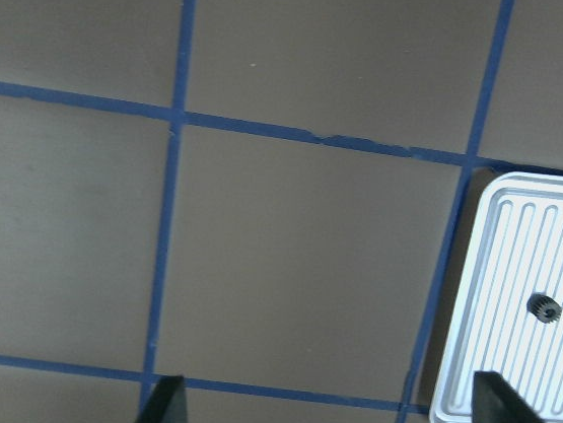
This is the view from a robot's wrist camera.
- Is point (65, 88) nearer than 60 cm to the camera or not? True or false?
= True
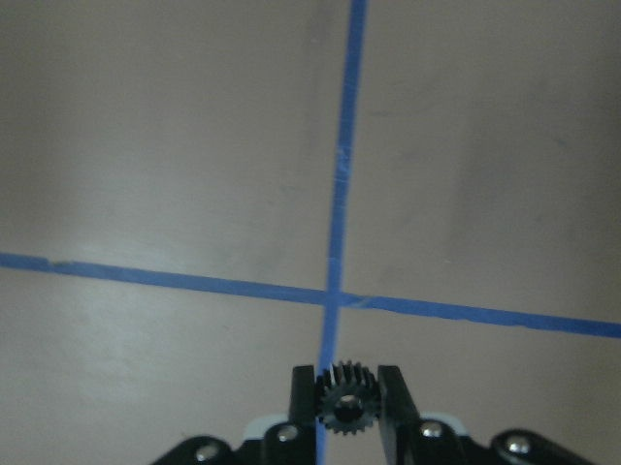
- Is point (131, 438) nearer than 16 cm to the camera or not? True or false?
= False
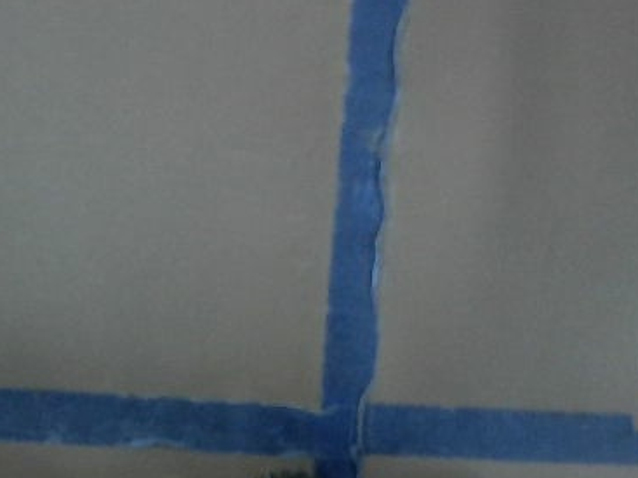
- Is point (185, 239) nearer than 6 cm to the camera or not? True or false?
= False
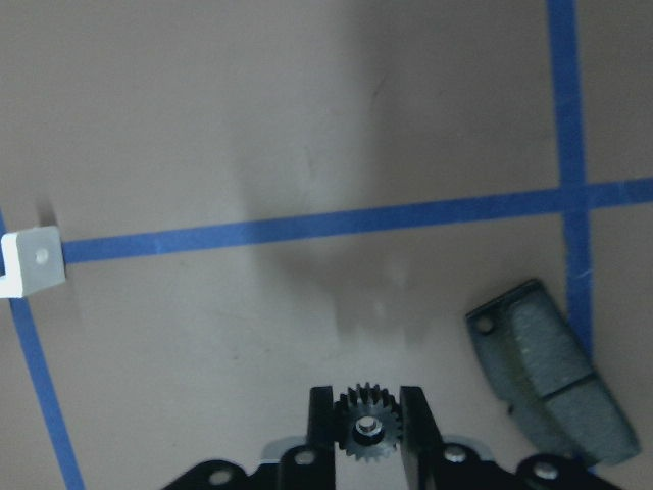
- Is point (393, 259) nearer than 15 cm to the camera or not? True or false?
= False
